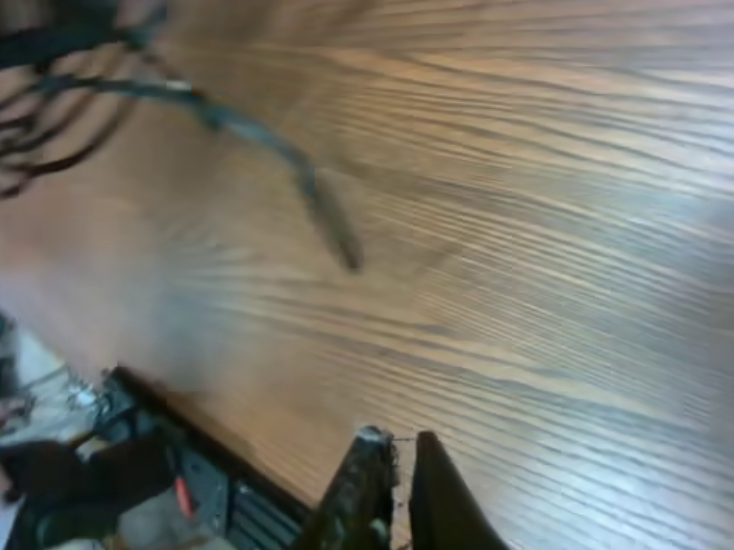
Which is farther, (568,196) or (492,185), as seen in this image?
(492,185)

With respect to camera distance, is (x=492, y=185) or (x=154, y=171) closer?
(x=492, y=185)

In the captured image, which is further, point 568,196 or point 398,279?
point 398,279

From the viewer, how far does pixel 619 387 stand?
0.256 metres

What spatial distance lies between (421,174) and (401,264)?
0.199 ft

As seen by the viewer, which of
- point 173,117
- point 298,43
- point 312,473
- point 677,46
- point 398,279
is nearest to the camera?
point 677,46

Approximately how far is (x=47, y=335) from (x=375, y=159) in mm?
652

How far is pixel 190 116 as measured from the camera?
462 millimetres

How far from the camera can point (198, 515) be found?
50.4cm

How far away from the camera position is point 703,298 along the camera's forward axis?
0.737 ft

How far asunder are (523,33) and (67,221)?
24.13 inches

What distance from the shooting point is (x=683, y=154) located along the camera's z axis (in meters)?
0.221

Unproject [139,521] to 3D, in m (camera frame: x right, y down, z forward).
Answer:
(-0.230, 0.252, 0.529)

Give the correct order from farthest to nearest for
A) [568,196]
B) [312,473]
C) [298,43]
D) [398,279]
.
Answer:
[312,473], [298,43], [398,279], [568,196]

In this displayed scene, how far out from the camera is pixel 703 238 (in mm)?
221

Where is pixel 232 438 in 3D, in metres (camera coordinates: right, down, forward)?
(-0.129, 0.158, 0.496)

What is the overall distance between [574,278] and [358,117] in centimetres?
17.8

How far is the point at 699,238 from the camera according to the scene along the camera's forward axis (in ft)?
0.728

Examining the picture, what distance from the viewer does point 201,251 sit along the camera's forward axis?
0.482m

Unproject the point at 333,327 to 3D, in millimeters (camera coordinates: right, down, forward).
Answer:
(-24, 40, 385)

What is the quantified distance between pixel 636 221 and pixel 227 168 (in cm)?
32.9

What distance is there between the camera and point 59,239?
2.237 feet

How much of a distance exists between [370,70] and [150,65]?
27.1cm
